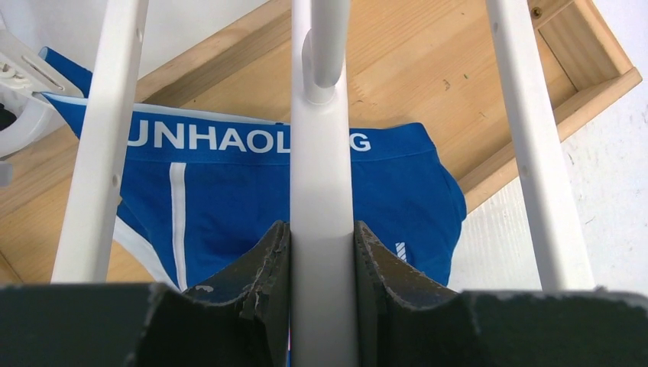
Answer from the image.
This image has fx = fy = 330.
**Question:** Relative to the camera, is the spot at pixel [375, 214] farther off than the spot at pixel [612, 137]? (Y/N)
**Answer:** N

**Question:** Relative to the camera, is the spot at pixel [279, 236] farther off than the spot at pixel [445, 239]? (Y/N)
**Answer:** N

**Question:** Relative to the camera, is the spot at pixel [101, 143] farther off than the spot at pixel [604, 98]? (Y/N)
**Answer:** N

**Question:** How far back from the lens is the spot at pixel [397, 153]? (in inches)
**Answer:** 11.5

